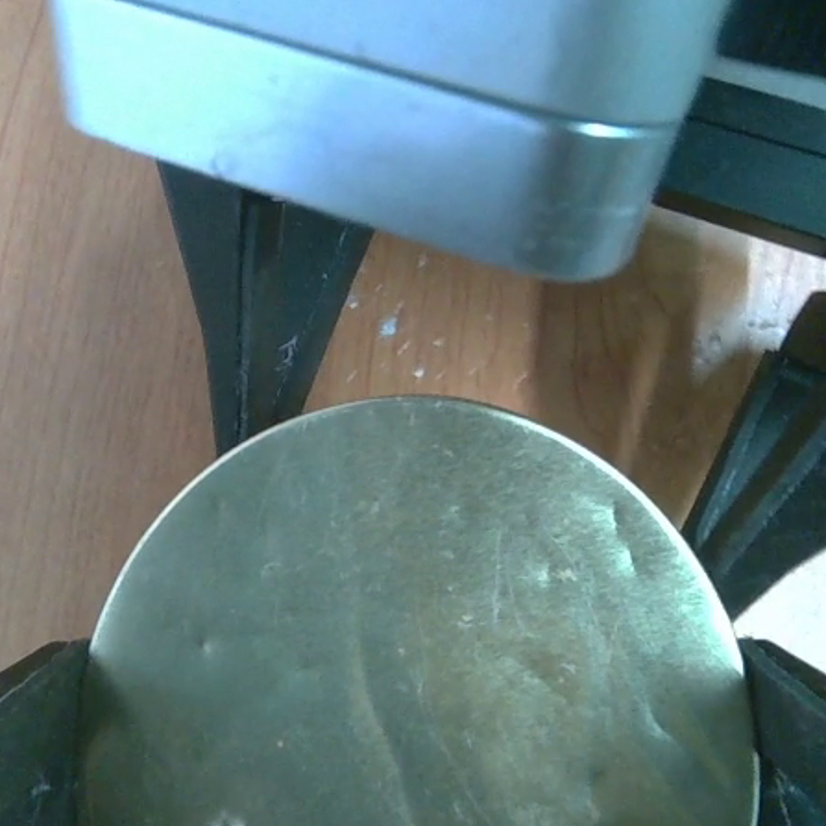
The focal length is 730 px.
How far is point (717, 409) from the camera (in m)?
0.16
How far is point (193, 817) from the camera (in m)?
0.09
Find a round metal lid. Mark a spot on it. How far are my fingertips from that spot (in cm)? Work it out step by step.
Where the fingertips would meet: pixel (408, 689), depth ≈ 9.5 cm
Round metal lid: pixel (407, 638), depth ≈ 8.8 cm
Forward = object depth − fingertip depth = 8.8 − 9.5 = -0.7 cm
Right of the fingertips ≈ 0.0 cm
Down from the fingertips ≈ -0.9 cm
Total distance = √(forward² + right² + down²) = √((-0.7)² + 0.0² + (-0.9)²) = 1.1 cm
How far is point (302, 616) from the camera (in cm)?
9.0
